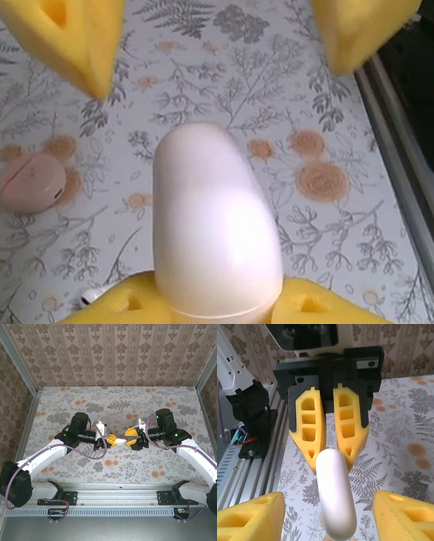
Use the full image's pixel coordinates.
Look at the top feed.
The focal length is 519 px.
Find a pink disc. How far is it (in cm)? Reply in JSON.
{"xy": [35, 183], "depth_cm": 37.2}
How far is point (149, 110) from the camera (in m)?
0.455
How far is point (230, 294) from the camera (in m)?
0.076
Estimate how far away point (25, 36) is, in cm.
10.6
